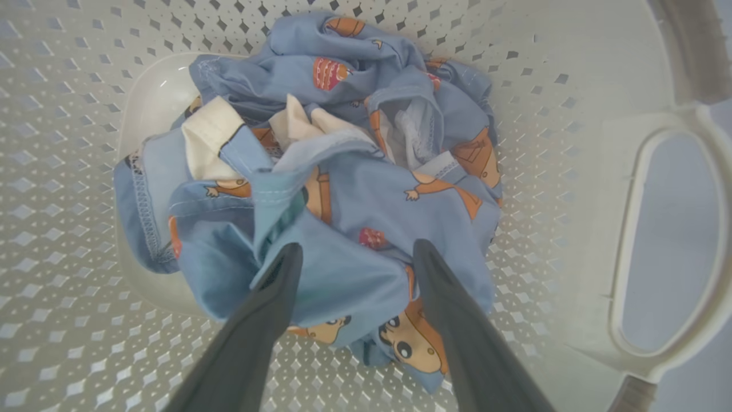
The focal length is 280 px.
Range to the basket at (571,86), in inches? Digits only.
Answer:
4.4
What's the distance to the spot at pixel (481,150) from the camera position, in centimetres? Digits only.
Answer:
16.7
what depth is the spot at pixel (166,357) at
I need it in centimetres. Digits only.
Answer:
15.0
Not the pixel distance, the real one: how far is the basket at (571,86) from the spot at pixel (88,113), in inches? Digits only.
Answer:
9.0
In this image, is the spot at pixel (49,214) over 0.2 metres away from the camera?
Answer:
nope
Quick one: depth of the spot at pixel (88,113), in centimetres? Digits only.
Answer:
14.1
